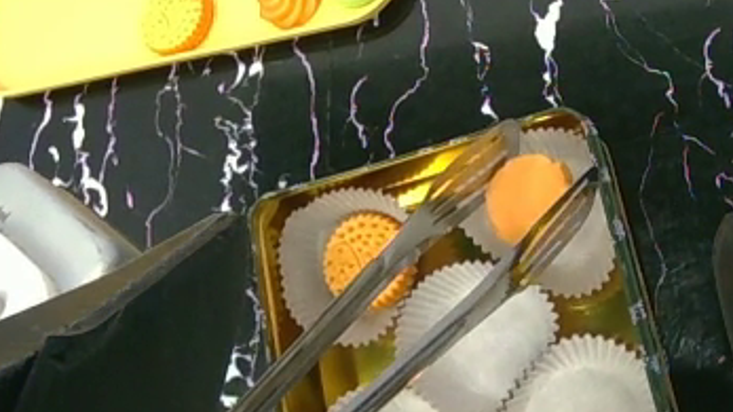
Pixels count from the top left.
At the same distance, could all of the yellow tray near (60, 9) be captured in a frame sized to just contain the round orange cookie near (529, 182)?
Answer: no
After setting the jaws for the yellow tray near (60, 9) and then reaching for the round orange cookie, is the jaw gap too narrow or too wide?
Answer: too wide
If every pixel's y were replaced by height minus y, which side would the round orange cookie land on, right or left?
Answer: right
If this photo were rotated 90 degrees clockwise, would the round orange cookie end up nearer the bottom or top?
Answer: bottom
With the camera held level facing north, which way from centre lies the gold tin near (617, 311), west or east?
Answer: east
